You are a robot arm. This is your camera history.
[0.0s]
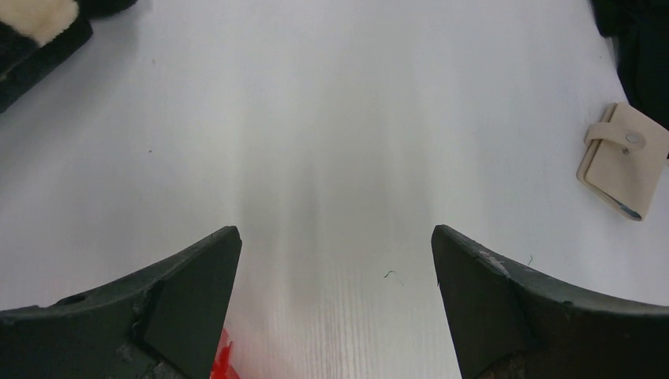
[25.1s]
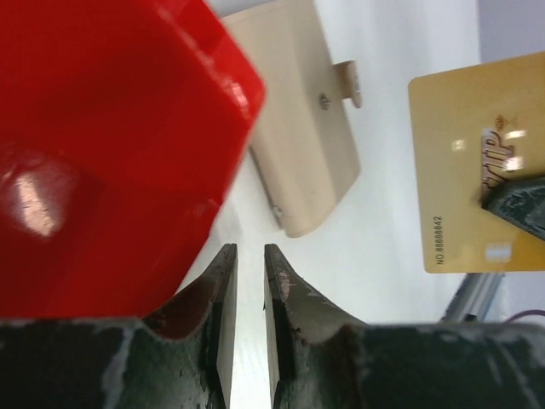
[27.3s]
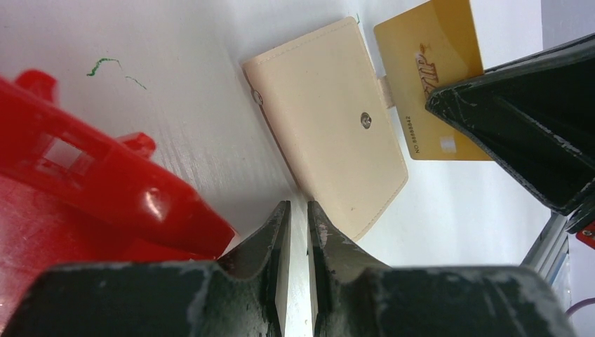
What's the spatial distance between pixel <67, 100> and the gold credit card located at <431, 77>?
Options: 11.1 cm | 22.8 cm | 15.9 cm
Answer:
15.9 cm
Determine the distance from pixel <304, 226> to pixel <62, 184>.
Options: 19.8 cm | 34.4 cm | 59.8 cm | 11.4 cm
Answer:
11.4 cm
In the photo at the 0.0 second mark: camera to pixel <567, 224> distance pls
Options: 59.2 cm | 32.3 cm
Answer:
32.3 cm
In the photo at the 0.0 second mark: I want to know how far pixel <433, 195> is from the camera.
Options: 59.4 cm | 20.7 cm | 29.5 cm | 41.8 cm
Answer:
29.5 cm
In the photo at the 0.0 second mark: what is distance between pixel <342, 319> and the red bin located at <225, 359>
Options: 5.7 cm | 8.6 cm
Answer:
8.6 cm
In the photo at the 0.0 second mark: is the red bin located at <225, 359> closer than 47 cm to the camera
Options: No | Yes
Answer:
Yes
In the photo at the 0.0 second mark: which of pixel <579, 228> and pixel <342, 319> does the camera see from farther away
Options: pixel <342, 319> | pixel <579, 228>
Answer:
pixel <579, 228>
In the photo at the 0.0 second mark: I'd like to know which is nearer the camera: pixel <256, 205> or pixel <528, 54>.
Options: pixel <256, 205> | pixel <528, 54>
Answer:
pixel <256, 205>
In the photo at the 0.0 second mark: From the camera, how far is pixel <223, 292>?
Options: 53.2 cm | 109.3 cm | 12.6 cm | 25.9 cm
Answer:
12.6 cm
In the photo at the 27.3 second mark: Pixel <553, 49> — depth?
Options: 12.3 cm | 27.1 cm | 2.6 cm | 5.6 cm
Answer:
12.3 cm
